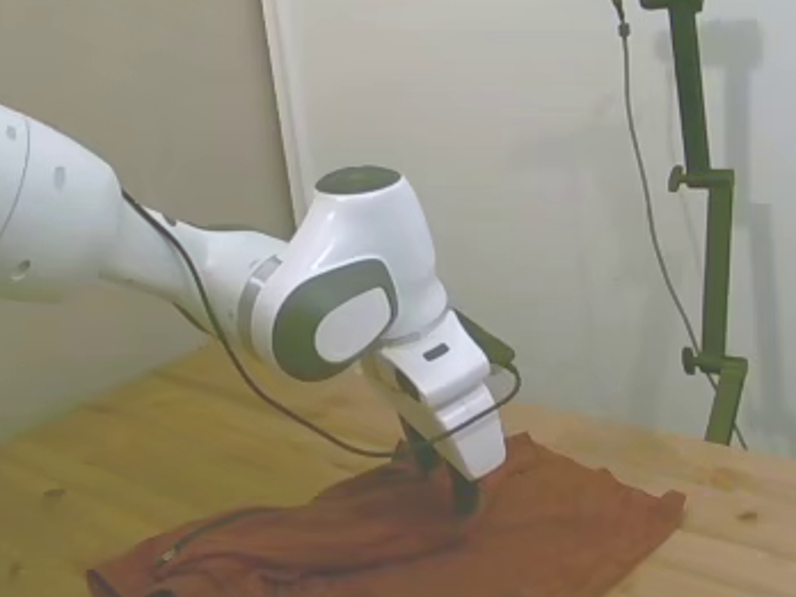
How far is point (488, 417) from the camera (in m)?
0.719
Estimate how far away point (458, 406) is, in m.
0.714
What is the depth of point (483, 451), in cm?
72.4
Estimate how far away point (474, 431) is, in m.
0.716
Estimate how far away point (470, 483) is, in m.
0.807
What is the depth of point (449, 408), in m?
0.713
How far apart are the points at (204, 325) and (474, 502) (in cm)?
30.1
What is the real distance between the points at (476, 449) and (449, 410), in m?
0.041
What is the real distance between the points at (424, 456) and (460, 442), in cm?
16.8
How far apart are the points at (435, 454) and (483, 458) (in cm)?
15.8
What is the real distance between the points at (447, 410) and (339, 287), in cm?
14.4
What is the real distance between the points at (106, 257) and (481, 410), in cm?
32.9
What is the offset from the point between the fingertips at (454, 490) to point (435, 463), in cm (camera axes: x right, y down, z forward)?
-1.6, -2.2, 1.9
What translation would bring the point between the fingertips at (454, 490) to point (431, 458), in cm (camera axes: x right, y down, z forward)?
-2.1, -2.7, 1.4
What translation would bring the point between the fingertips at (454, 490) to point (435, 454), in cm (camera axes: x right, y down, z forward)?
-1.6, -3.2, 1.5
